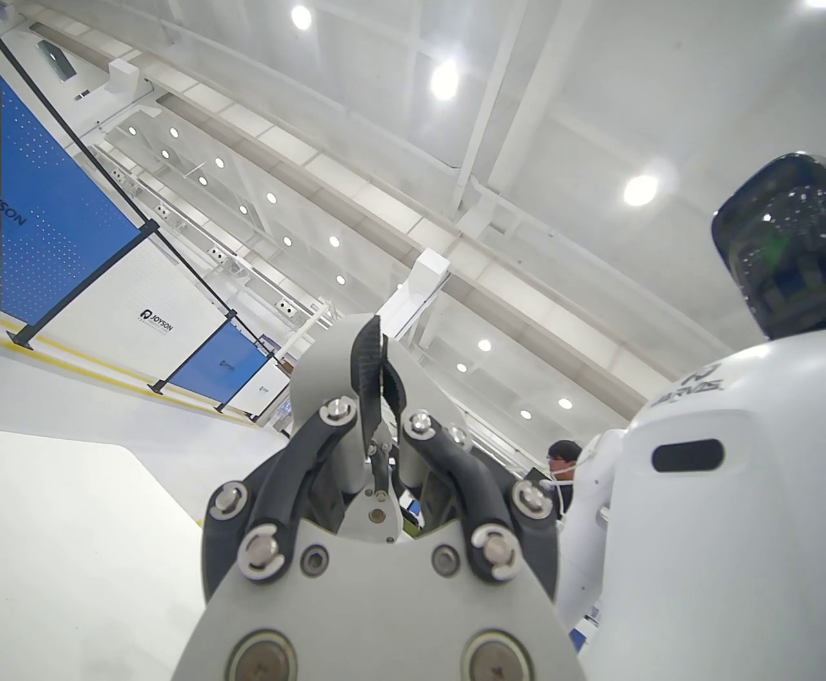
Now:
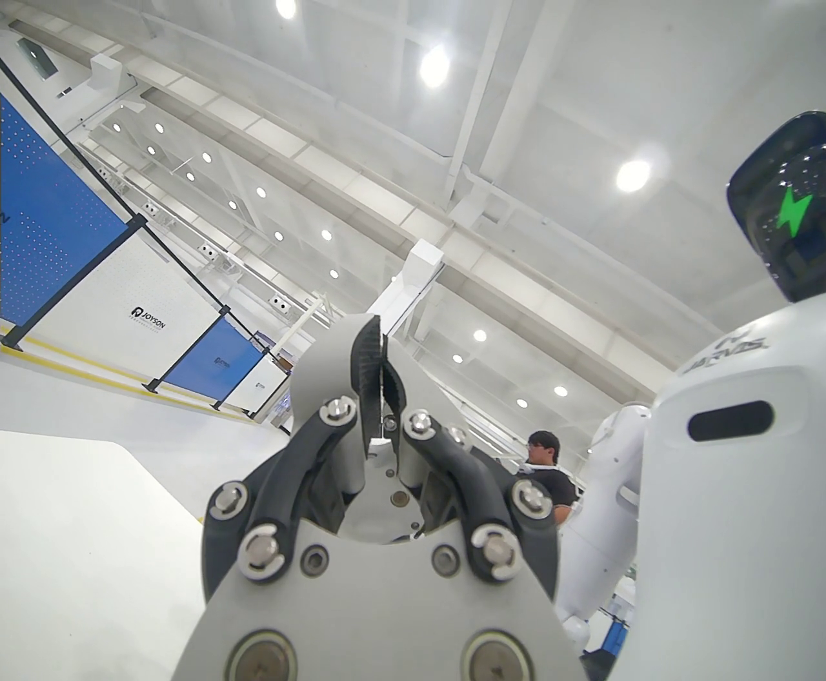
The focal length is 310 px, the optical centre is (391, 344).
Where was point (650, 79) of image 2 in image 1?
[658, 96]
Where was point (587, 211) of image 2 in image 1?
[594, 225]
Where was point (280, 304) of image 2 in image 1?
[286, 308]
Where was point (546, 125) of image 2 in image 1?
[554, 139]
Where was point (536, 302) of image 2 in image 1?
[541, 313]
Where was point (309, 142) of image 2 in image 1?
[320, 151]
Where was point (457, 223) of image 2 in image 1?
[464, 233]
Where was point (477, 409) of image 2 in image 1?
[480, 418]
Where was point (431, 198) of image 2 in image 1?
[439, 208]
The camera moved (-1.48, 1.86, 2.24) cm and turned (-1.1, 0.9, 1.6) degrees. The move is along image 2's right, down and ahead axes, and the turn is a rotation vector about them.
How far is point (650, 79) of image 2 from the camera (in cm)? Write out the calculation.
Match in image 1: (658, 96)
Lens distortion: too large to triangulate
Depth by eye ~ 242.8 cm
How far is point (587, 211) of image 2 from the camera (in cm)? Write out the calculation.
Match in image 1: (594, 225)
Lens distortion: small
Without the rotation = (594, 225) rotated by (1.1, -0.9, -1.6) degrees = (585, 214)
Parallax in y = 214 - 211 = 3 px, too small to triangulate
Depth by eye ~ 374.1 cm
